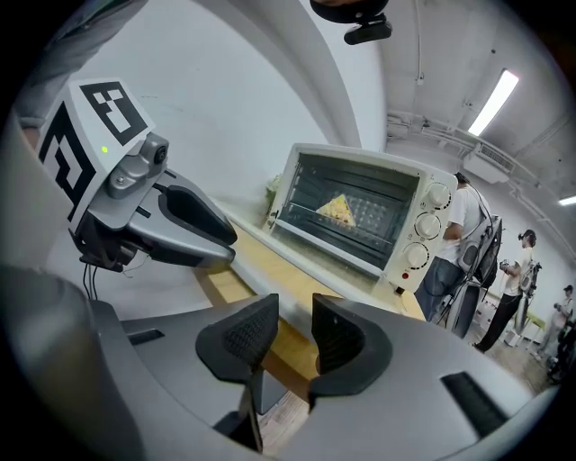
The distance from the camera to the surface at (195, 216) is 5.5 inches.
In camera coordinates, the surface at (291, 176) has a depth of 15.3 inches.
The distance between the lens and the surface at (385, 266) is 9.8 inches.
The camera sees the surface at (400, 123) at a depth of 72.5 inches.
